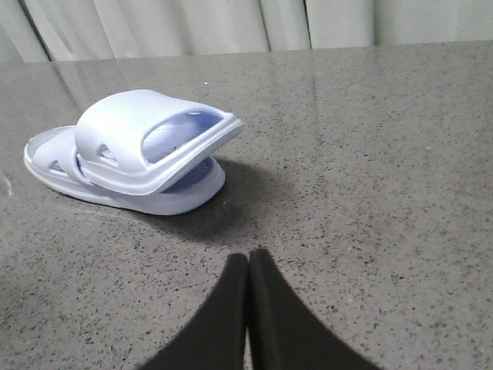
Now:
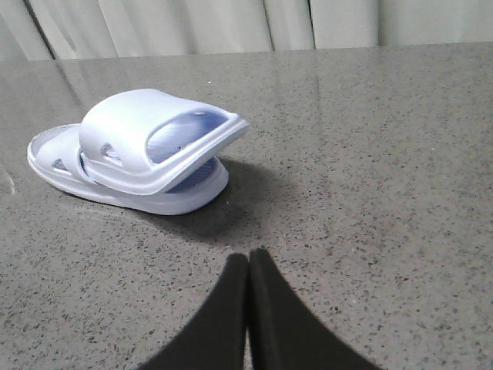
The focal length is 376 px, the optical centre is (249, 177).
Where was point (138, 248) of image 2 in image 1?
[135, 249]
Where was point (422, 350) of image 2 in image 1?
[418, 348]
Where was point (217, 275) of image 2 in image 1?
[214, 275]
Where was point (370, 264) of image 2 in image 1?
[366, 263]
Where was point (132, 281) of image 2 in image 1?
[128, 282]
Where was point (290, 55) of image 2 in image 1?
[286, 56]
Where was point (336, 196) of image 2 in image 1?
[332, 195]
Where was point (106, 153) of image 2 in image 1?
[102, 154]
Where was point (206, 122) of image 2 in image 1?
[200, 122]
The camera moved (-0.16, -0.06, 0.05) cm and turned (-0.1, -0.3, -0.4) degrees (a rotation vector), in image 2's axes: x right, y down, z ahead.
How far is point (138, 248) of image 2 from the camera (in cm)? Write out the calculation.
Same point in image 1: (135, 249)
Lens distortion: small
With the camera's turn undone = (135, 249) rotated by (0.1, 0.3, 0.4) degrees = (137, 247)
Shift in x = 137 - 138 = -1 px, too small to triangulate
Depth by eye: about 30.8 cm
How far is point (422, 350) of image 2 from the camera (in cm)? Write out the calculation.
Same point in image 1: (418, 348)
Lens distortion: small
With the camera's turn undone = (418, 348) rotated by (0.1, 0.3, 0.4) degrees = (419, 349)
Shift in x = 419 - 422 = -3 px, too small to triangulate
Depth by eye: about 19.7 cm
